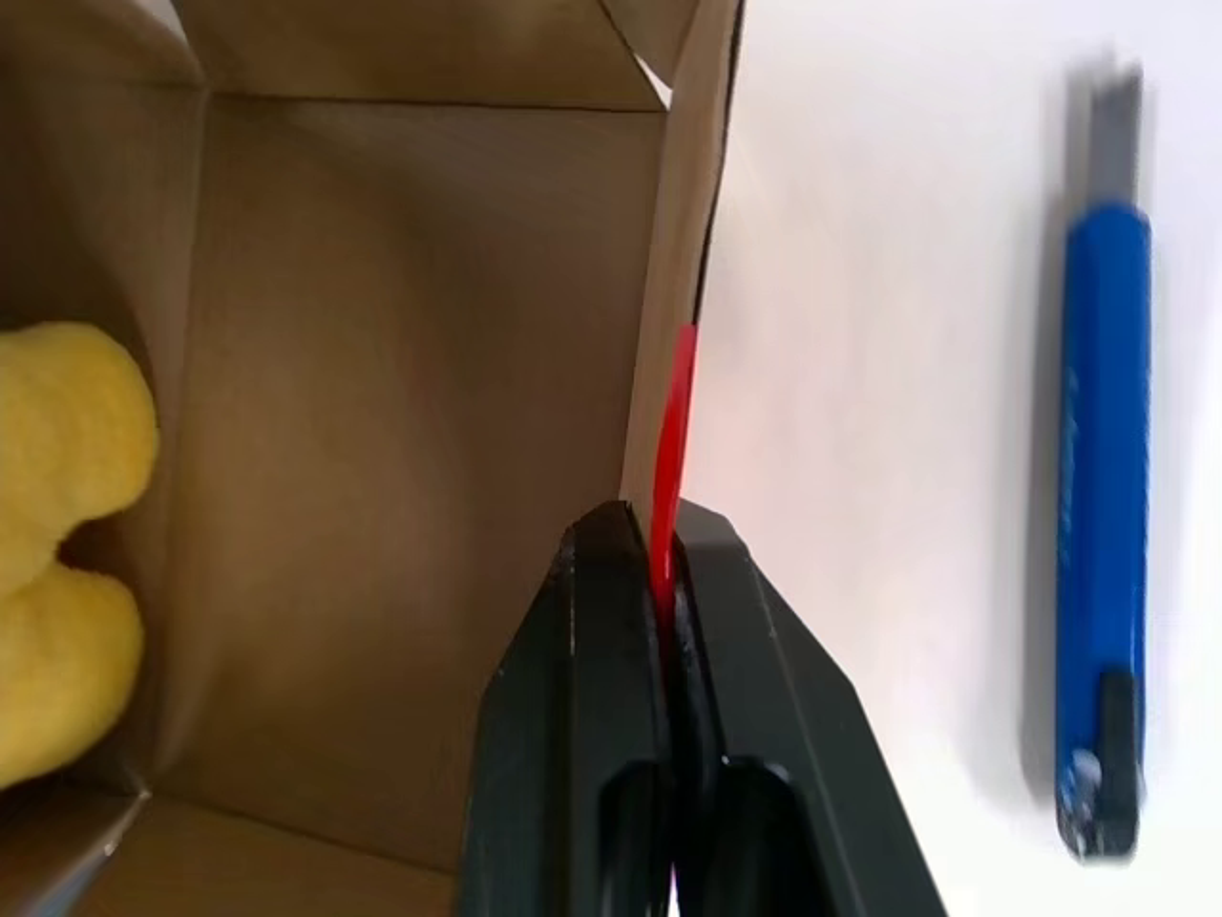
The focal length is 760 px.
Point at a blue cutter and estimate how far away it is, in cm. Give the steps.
Position in the image: (1102, 516)
Endpoints: (1096, 860), (1111, 83)
Apparent span = √((1111 − 1096)² + (860 − 83)²) = 777 px
Physical span ≈ 14.9 cm
Depth = focal length × physical span ÷ apparent span = 760 × 14.9 ÷ 777 = 14.6 cm
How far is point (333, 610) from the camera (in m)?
0.154
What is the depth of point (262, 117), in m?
0.156
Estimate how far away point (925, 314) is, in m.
0.152
